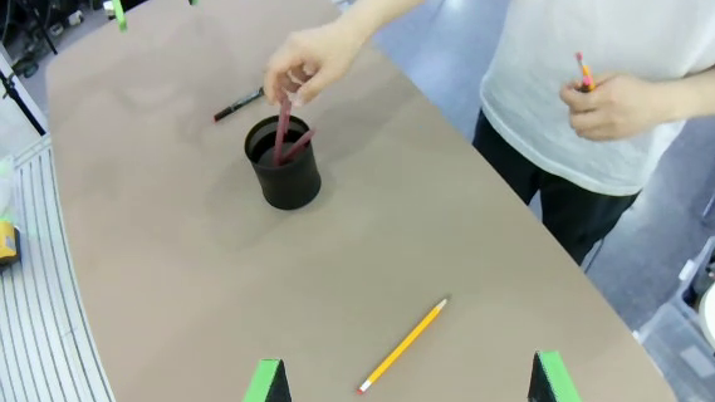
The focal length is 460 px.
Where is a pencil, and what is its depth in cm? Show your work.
Pixel: (402, 346)
Endpoints: (357, 394), (448, 298)
Span in pixels = sqrt((448 - 357)**2 + (394 - 298)**2) = 132 px
Real span ~ 15.5 cm
Distance = focal length * real span / span in pixels = 460 * 15.5 / 132 = 54.0 cm
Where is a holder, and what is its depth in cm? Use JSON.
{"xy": [285, 167], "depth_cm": 51.9}
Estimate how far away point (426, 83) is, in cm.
201.3
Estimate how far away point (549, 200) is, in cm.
89.6
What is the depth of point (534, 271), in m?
0.57
